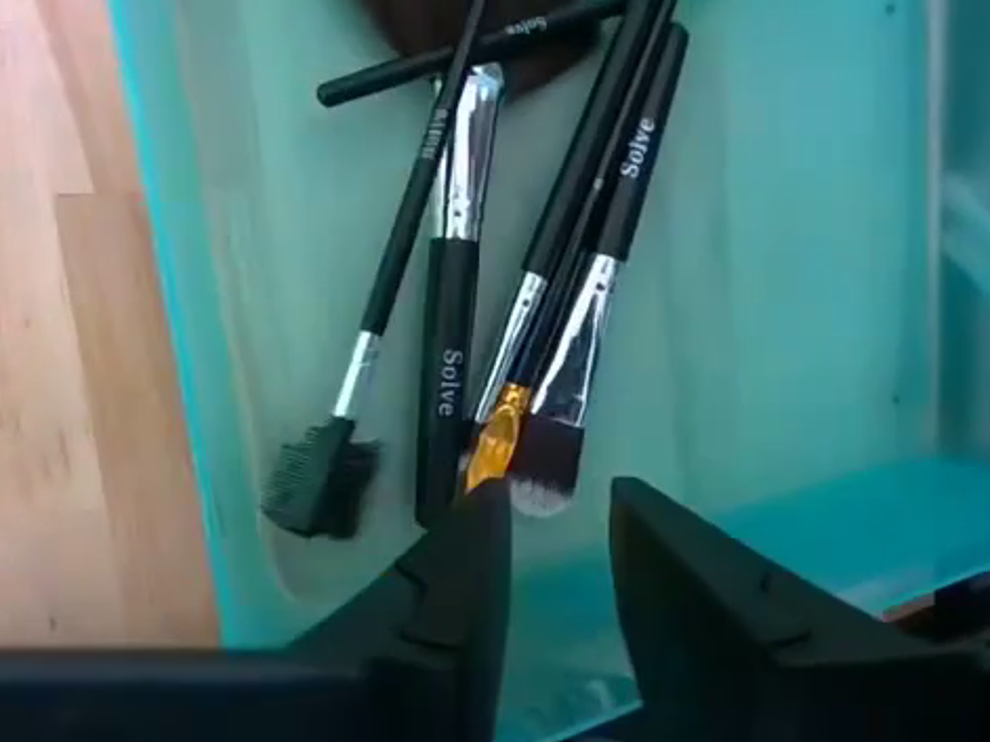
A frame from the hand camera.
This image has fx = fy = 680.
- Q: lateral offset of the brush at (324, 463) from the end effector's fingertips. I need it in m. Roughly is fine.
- About 0.05 m to the left.
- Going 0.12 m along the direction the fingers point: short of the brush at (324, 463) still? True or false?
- False.
